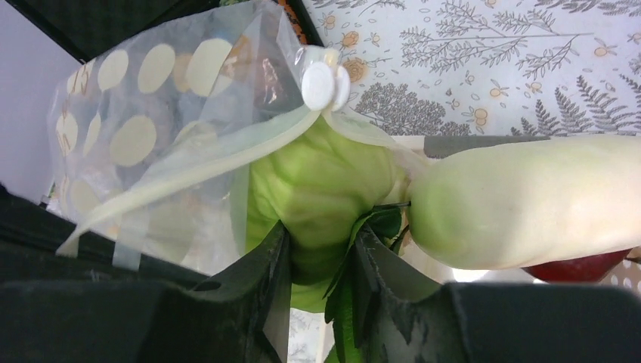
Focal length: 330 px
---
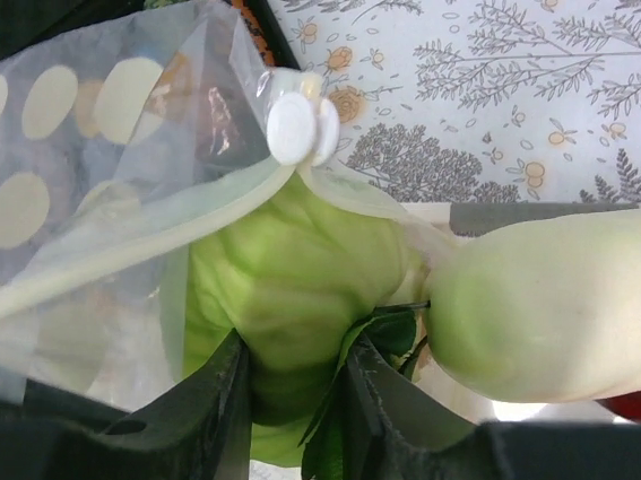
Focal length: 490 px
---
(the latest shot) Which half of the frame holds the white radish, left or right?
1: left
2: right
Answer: 2
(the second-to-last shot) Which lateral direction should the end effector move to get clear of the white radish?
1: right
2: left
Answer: 2
